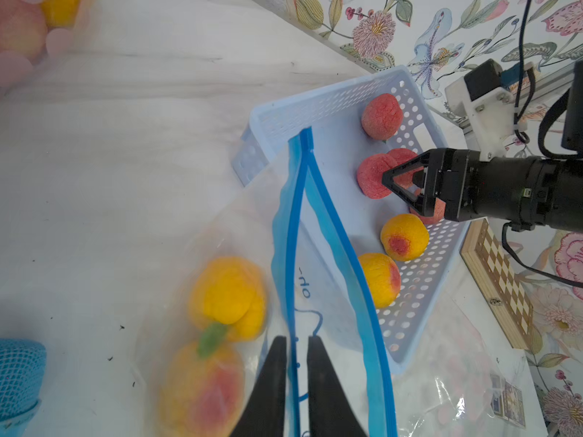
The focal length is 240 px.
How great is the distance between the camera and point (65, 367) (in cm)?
16.8

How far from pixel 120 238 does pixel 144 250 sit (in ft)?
0.061

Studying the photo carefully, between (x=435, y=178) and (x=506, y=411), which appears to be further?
(x=506, y=411)

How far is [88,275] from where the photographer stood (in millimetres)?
185

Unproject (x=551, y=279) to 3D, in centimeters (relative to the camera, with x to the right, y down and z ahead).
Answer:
(62.3, 13.7, 57.4)

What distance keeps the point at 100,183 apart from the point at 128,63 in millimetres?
119

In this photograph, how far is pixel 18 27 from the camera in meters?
0.167

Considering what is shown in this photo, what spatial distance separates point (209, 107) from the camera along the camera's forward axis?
271 millimetres

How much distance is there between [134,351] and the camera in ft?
0.619

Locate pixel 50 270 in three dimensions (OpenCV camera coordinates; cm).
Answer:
(-16.7, 3.4, 17.5)

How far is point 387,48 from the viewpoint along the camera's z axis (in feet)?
1.648

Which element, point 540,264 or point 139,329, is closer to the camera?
point 139,329

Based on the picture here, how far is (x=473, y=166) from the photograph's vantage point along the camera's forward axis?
0.229 m

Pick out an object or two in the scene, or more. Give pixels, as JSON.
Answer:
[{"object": "bag", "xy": [314, 271]}]

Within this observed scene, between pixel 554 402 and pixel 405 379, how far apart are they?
54.5 centimetres

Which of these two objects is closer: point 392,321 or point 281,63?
point 392,321

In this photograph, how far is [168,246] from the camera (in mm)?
217

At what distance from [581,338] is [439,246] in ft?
1.674
